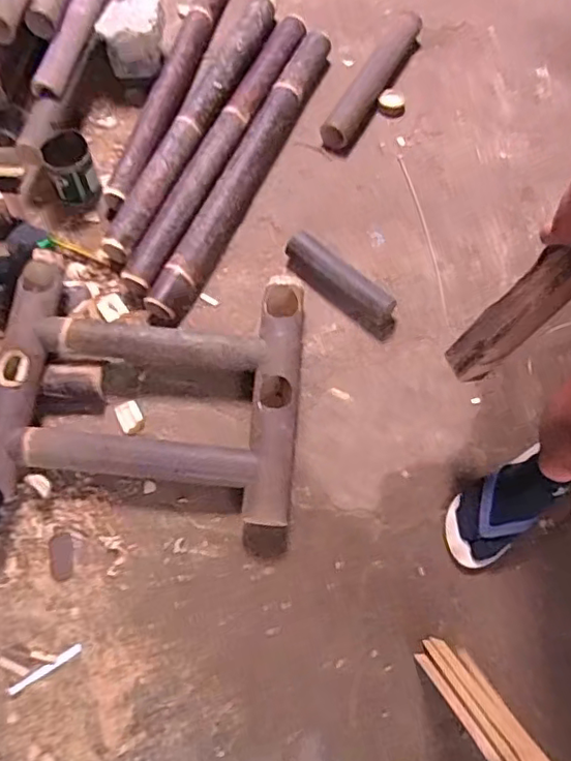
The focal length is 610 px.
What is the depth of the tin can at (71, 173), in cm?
127.8
